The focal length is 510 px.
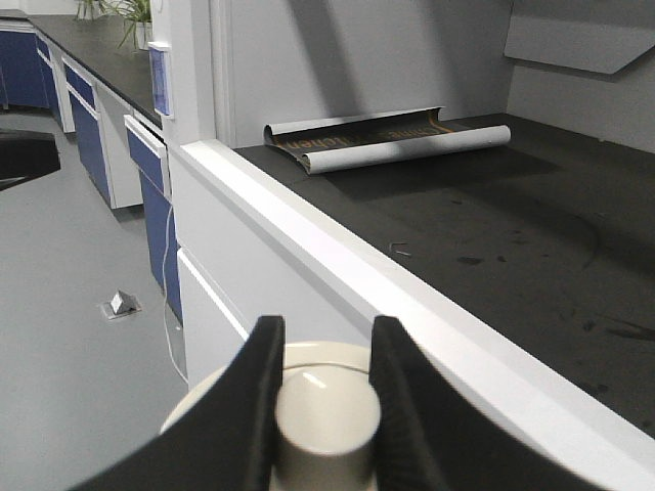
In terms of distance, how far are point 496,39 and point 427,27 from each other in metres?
0.216

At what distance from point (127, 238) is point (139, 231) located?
0.079 meters

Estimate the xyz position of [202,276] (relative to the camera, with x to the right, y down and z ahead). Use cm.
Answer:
(-23.8, 8.4, 93.4)

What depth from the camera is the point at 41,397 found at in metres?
1.472

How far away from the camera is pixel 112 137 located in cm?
229.8

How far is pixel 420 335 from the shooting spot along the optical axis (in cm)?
41.4

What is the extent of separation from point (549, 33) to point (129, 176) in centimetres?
196.4

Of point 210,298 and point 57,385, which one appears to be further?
point 57,385

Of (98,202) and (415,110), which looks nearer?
(415,110)

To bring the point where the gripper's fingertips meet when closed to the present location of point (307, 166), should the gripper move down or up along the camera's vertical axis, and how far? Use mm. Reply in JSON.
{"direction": "up", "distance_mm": 129}

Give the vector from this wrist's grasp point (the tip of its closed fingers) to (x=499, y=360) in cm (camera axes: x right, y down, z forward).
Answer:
(12.6, 6.7, 26.1)

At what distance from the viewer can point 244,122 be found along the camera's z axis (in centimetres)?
86.7

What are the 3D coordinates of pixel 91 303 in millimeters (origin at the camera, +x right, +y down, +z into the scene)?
(-894, 269, 1894)

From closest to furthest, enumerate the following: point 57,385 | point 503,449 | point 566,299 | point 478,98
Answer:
point 503,449
point 566,299
point 478,98
point 57,385

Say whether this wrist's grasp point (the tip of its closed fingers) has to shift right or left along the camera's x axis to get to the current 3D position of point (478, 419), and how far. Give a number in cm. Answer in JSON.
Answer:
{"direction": "right", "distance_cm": 2.2}

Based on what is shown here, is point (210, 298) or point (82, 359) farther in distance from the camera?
point (82, 359)

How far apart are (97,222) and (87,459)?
1.441 metres

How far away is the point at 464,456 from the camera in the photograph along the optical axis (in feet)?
0.216

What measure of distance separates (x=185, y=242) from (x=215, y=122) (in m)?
0.257

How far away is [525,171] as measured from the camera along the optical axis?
84.3cm

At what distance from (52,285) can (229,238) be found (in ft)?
5.123

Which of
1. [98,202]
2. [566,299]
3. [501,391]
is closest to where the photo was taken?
[501,391]

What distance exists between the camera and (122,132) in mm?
2306

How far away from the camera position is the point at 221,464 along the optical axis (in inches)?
2.45

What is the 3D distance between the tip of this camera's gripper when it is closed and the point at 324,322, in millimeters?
430

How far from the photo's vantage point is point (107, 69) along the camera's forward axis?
199.0 centimetres

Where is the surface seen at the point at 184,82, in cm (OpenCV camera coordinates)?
(-23.1, -23.6, 79.9)
